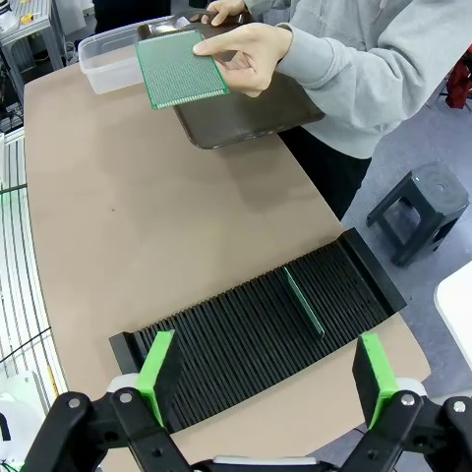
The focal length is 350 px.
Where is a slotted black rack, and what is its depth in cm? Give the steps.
Position in the image: (247, 338)
Opposite edges: (240, 285), (282, 380)
Size in pixels = √((282 − 240)² + (380 − 285)²) = 104 px
True size ≈ 17.7 cm
Distance = focal length × true size / size in pixels = 350 × 17.7 / 104 = 59.6 cm
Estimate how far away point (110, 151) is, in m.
0.746
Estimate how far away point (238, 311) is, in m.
0.590
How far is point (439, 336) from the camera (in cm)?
153.0
